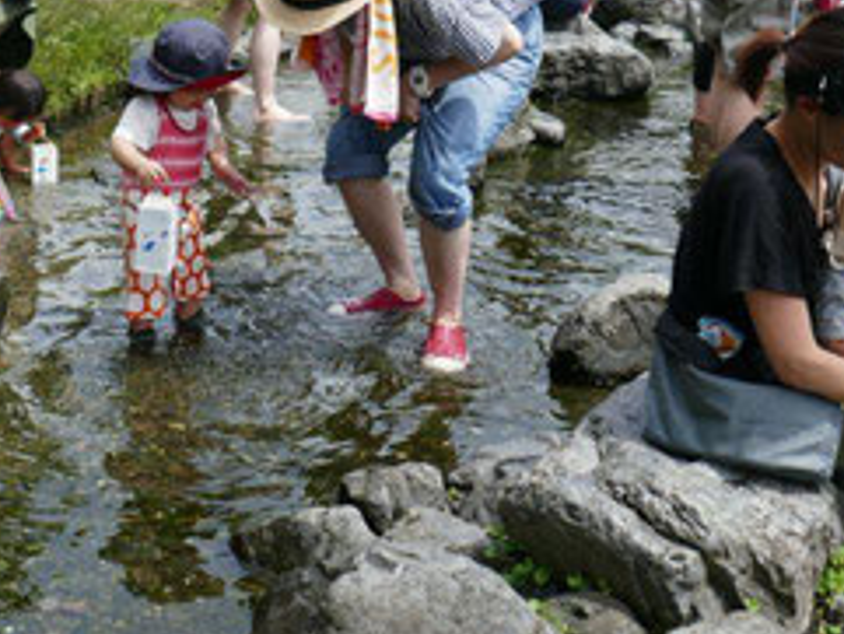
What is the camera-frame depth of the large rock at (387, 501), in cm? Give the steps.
Edge pixels: (343, 501), (439, 468)
Actual size parallel to the image plane ≈ 28.9 cm
Size in the image = sqrt((439 - 343)^2 + (501 - 468)^2) = 102 px
Focal length ≈ 1480 px
Distance from the camera = focal length * actual size / size in the image = 1480 * 28.9 / 102 = 419.3 cm
